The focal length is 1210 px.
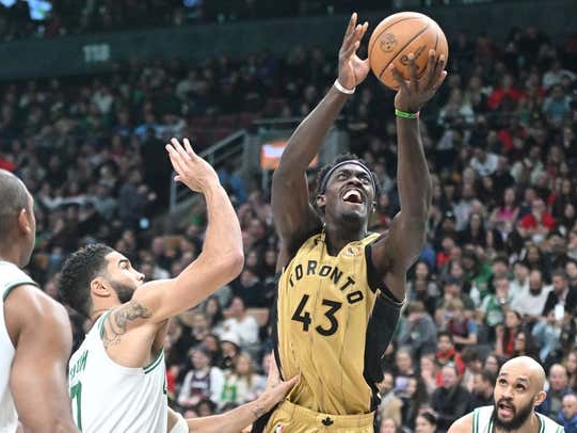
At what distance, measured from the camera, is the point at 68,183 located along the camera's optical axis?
19857 mm

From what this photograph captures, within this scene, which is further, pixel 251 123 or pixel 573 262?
pixel 251 123

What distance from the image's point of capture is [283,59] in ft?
70.7

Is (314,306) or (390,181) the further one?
(390,181)

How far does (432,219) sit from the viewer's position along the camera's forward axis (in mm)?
14940

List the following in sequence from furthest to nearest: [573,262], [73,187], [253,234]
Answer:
[73,187], [253,234], [573,262]

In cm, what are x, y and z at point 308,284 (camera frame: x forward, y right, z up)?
(563, 9, -31)

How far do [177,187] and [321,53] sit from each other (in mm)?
3292

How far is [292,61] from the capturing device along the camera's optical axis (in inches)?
811

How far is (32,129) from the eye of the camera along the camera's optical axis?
73.6 feet

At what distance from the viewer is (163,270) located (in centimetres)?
1620

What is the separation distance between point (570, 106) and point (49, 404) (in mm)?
13744

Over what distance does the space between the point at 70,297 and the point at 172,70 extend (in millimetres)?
17157

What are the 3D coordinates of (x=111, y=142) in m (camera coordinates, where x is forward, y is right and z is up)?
(21.11, -3.08, 1.29)

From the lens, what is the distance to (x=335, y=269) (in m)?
5.64

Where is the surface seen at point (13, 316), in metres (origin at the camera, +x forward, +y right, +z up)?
(3.85, -0.87, -0.32)

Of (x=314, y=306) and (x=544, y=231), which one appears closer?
(x=314, y=306)

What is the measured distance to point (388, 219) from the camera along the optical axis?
14.9 metres

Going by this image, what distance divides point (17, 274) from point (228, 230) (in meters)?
1.03

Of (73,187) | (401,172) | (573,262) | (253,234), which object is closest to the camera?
(401,172)

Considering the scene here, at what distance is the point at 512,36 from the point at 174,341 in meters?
7.81

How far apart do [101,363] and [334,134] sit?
1311cm

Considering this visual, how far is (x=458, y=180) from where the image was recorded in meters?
15.8
